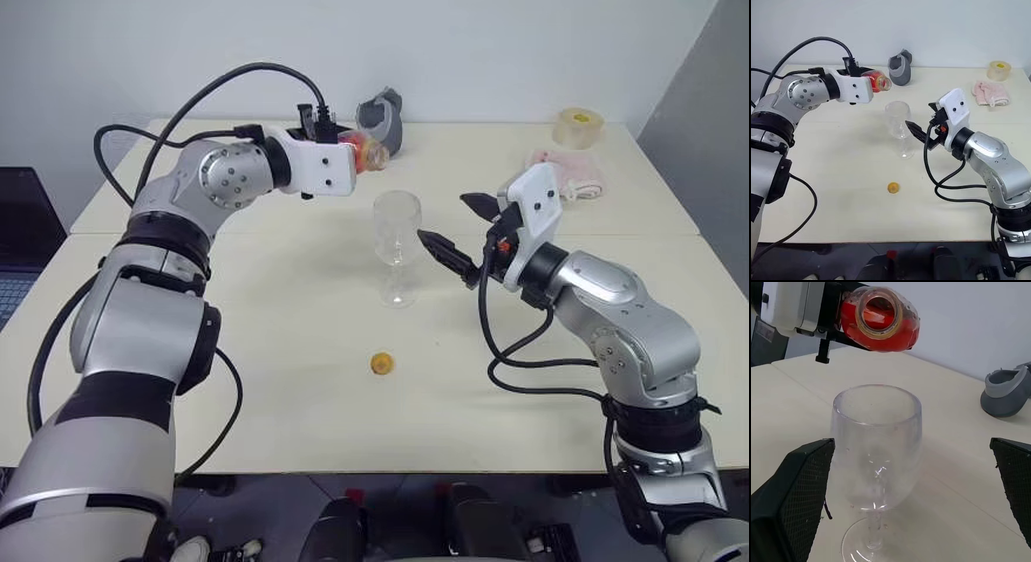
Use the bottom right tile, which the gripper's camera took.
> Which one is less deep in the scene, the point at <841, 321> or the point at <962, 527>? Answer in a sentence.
Of the point at <841, 321> and the point at <962, 527>, nearest the camera position is the point at <841, 321>.
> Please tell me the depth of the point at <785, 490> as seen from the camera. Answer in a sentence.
The camera is separated from the point at <785, 490> by 61 mm.
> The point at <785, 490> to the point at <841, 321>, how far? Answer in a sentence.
The point at <841, 321> lies at a distance from the point at <785, 490> of about 141 mm.
